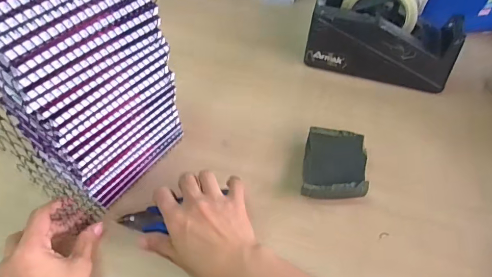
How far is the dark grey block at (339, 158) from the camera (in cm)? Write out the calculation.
Opposite edges: (333, 129), (333, 199)
Actual size ~ 8.1 cm
Apparent size = 199 - 129 = 70 px
Focal length ~ 390 px
Depth = focal length * actual size / apparent size = 390 * 8.1 / 70 = 45.1 cm
